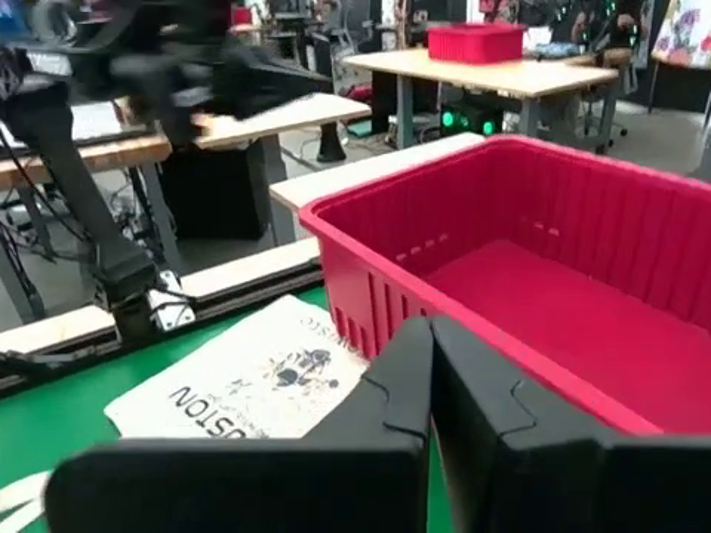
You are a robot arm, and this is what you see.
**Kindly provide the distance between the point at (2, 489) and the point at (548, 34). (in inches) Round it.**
151 inches

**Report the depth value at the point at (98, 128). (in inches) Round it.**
80 inches

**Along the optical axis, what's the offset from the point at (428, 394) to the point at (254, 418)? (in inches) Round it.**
22 inches

